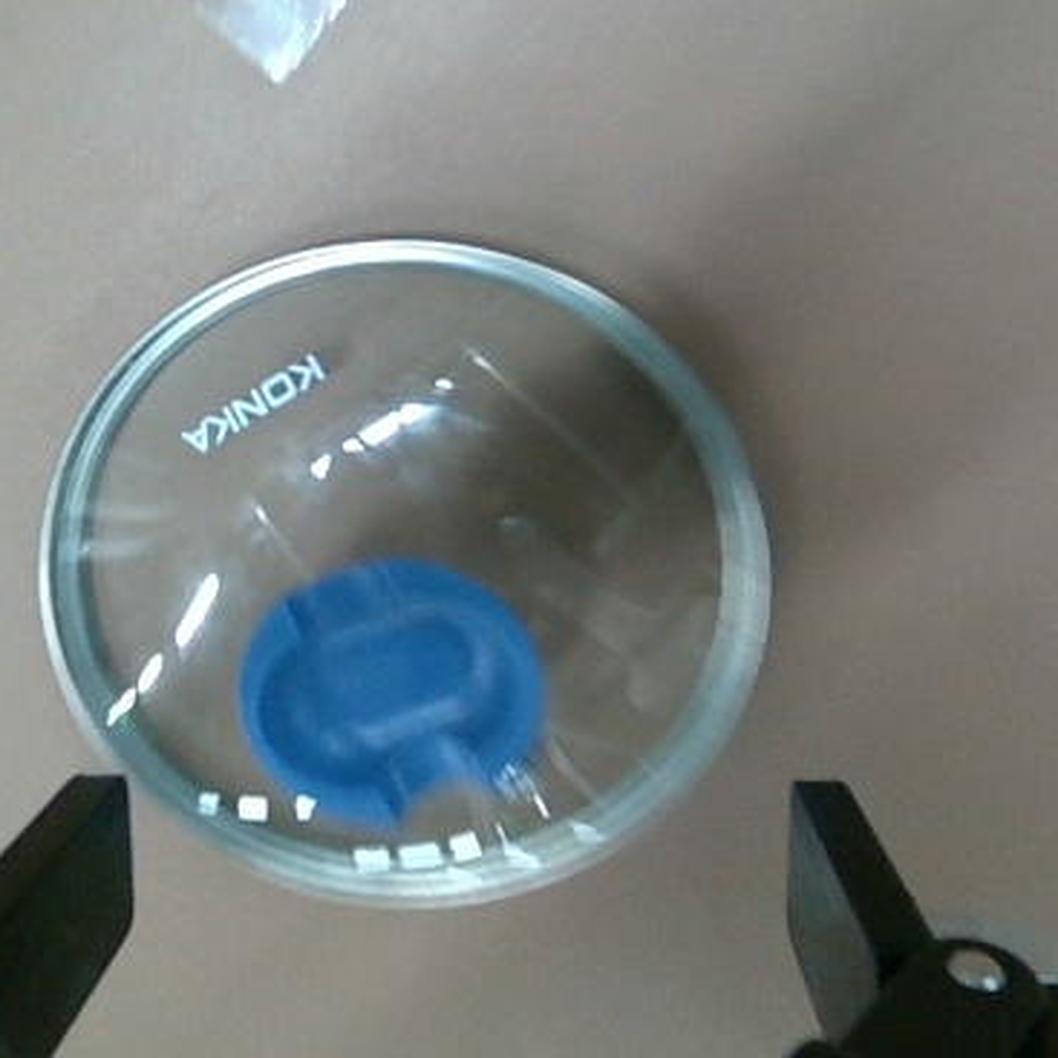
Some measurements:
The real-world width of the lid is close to 17.4 cm.
